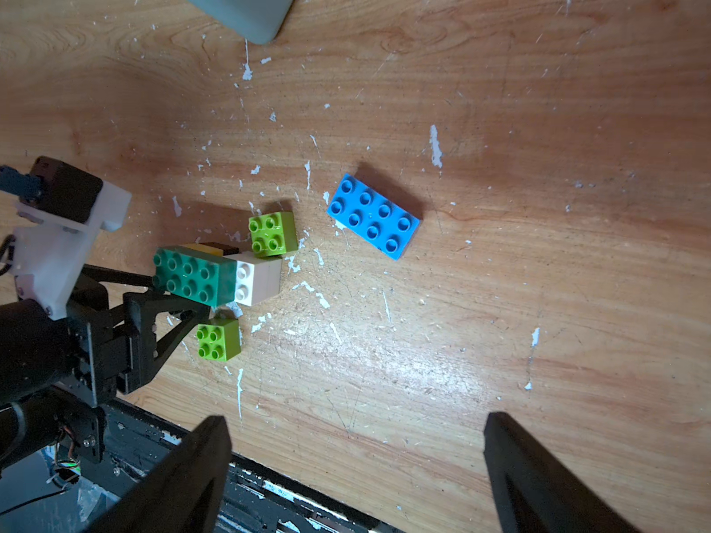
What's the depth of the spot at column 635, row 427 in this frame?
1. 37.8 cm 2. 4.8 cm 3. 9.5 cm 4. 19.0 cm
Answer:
4
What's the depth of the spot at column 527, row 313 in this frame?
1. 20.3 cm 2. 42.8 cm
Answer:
1
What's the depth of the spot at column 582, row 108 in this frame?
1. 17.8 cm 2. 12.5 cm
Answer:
1
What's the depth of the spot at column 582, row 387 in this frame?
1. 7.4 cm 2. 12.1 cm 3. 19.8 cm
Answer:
3
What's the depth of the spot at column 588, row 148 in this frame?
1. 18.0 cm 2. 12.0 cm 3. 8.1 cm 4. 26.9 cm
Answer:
1
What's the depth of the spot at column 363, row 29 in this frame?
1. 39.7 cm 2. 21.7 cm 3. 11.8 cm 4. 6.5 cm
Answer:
2
